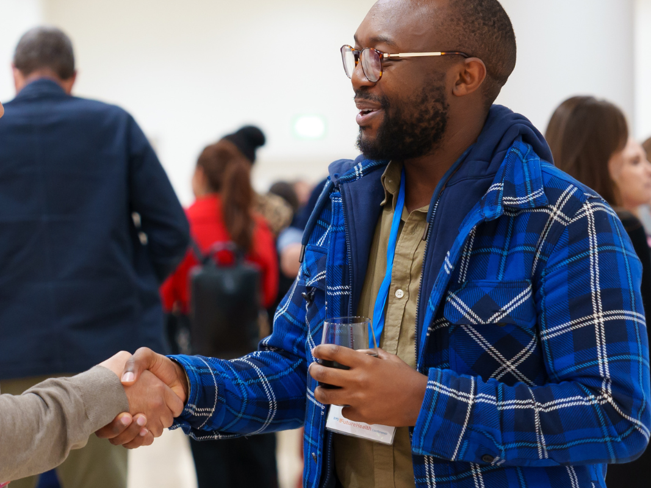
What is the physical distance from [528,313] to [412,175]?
36cm

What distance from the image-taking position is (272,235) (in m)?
5.03

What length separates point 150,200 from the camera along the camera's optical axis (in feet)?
9.53

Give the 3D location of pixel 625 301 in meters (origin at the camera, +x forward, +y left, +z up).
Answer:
(1.38, -0.44, -0.09)

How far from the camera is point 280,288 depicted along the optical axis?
4.85 m

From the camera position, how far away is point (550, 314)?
1.39 metres

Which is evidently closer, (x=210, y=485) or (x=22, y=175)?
(x=22, y=175)

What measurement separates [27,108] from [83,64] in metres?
7.20

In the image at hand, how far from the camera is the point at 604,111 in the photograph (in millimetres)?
2633

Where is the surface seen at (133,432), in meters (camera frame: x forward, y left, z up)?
(1.59, 0.34, -0.33)

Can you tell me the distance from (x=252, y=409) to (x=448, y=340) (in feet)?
1.39

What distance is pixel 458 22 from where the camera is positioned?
152cm

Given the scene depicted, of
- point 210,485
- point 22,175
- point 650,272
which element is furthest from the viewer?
point 210,485

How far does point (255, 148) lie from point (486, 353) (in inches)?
127

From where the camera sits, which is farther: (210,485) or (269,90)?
(269,90)

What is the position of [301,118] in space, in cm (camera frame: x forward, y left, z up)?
(996, 27, 138)

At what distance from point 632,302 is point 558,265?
0.12m

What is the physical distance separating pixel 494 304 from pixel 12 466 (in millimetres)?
743

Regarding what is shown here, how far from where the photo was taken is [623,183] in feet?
9.47

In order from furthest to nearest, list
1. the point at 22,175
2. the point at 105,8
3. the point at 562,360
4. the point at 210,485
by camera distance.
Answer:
the point at 105,8
the point at 210,485
the point at 22,175
the point at 562,360

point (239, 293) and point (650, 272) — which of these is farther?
point (239, 293)

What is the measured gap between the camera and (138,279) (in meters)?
2.91

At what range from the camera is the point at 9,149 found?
2752 mm
